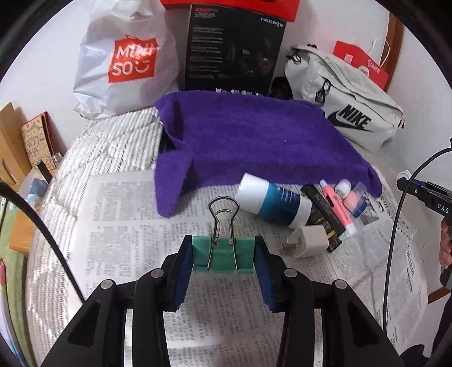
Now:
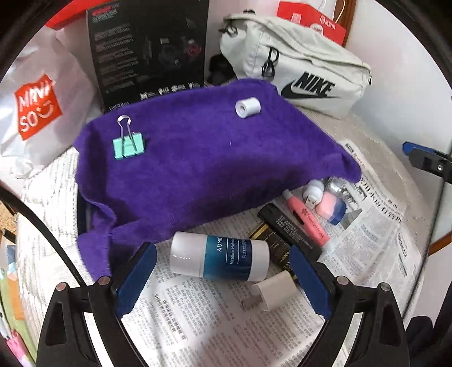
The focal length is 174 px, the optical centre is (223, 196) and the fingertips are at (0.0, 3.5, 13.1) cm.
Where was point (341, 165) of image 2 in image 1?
[367, 177]
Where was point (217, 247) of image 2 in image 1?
[276, 189]
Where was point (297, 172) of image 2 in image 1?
[334, 166]
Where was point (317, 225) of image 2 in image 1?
[344, 210]
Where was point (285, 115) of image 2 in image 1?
[329, 134]
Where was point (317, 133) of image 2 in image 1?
[351, 150]
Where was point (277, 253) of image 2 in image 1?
[313, 218]
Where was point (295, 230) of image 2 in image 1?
[328, 206]
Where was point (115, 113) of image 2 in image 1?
[196, 93]
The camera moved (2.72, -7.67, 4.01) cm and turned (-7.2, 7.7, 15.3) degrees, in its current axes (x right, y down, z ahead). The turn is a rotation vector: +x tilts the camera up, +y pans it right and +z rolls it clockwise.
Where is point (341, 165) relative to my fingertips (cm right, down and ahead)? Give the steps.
Same point in image 1: (367, 177)
Lens distortion: too large to triangulate
Depth by eye ≈ 20.3 cm
Right of the camera ≈ 16.9 cm
Down from the camera ≈ -4.4 cm
From the fingertips = (right, down, depth) - fingertips = (16.9, -4.4, 20.3) - (0.0, 3.5, 13.1) = (16.9, -7.9, 7.2) cm
Between the fingers? no
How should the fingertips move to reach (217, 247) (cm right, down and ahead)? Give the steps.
Same point in image 1: (276, 189)
Lens distortion: small
Corrected for the turn = (276, 189) rotated by (7.2, -7.7, -15.3) degrees = (246, 157)
Shift in y = 157 - 247 = -90 px
Pixels from centre = 157 - 196 = -39 px
Depth = (focal length * move down - pixels from centre * move ahead) / shift = (174 * (-7.67) - (-39) * 4.01) / (-90) = (-1334.58 - (-156.39)) / (-90) = -1178.19 / (-90) = 13.1 cm
Right of the camera ≈ -0.5 cm
Down from the camera ≈ 4.0 cm
From the fingertips = (right, down, depth) - fingertips = (-0.5, 4.0, 13.1) - (0.0, 3.5, 13.1) = (-0.5, 0.5, 0.0) cm
Between the fingers? yes
